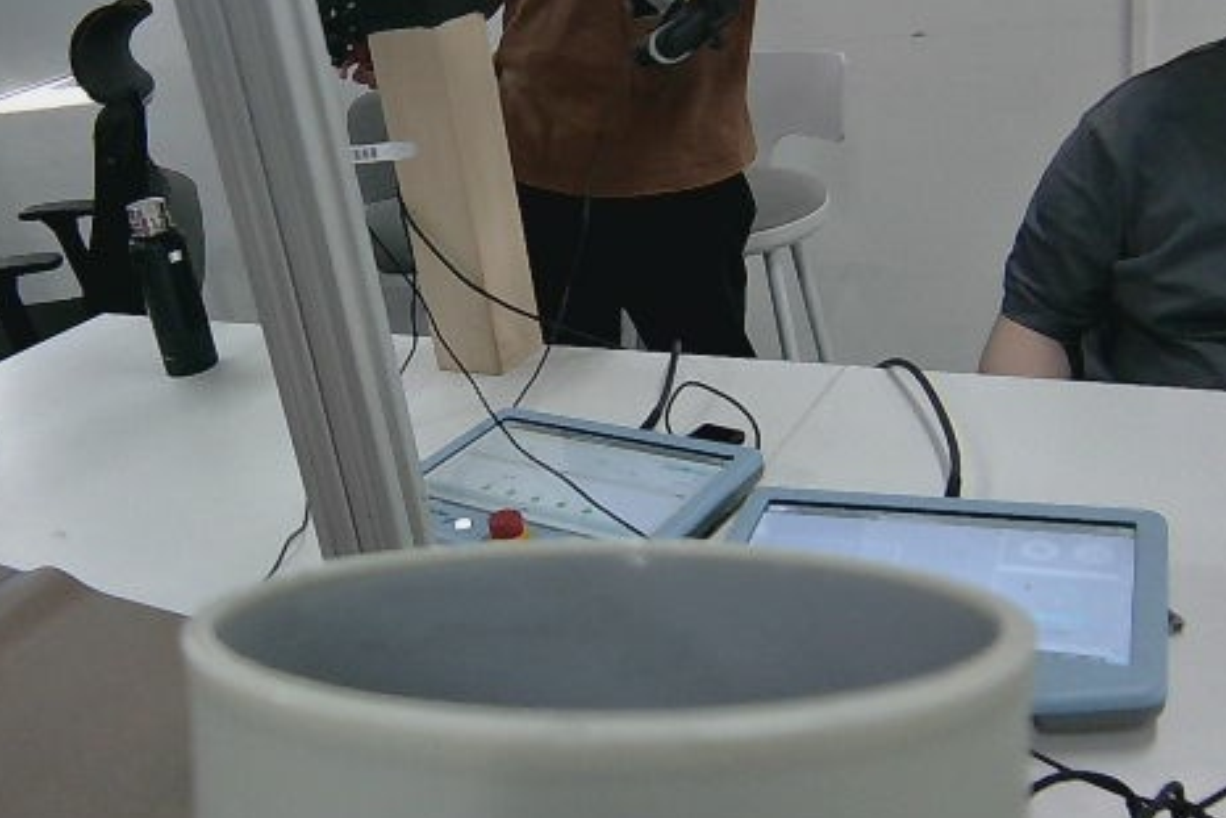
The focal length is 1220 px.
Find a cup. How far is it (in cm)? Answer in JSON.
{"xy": [640, 771], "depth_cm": 8.7}
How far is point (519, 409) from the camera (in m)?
1.279
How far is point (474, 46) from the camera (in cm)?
131.1
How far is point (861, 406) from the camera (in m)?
1.160
